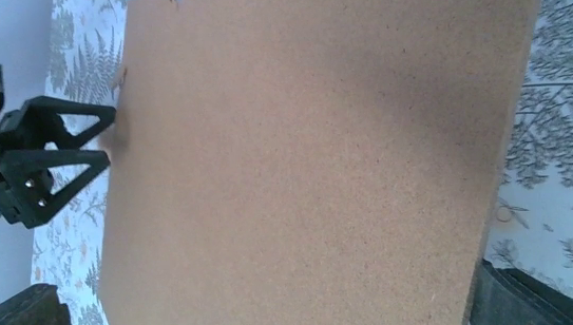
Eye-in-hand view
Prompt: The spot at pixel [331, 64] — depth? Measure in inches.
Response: ~7.5in

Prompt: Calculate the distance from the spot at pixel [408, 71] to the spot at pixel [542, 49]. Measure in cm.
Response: ~7.1cm

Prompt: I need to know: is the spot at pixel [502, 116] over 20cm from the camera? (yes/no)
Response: No

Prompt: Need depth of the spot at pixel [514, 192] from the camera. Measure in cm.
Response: ~19.6cm

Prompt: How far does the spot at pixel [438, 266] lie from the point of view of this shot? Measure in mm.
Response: ~142mm

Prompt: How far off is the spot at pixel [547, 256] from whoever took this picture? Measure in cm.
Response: ~18.8cm

